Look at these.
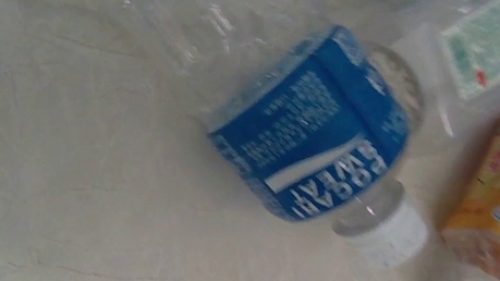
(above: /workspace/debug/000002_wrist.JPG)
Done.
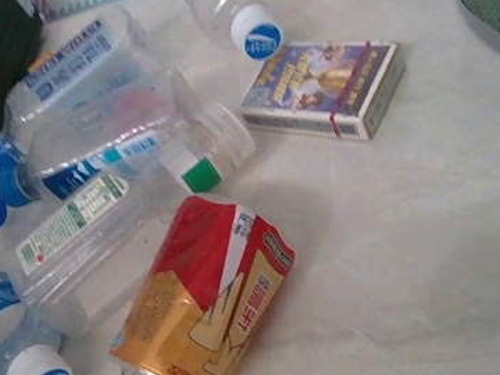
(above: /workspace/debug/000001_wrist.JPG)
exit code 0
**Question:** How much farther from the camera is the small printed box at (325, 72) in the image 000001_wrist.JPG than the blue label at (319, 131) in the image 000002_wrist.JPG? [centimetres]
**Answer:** 19.7 centimetres

